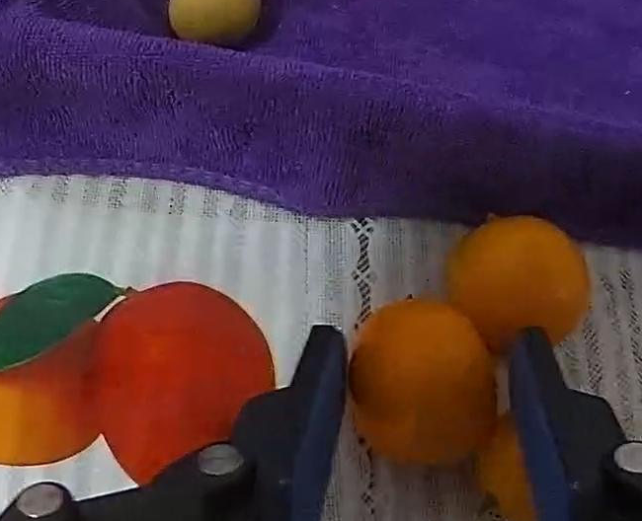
| depth at pixel x=124, y=319 | 0.136 m |
| straight-line distance pixel x=239, y=359 to pixel x=124, y=319 | 0.028 m |
| pixel x=41, y=456–pixel x=320, y=33 distance | 0.137 m |
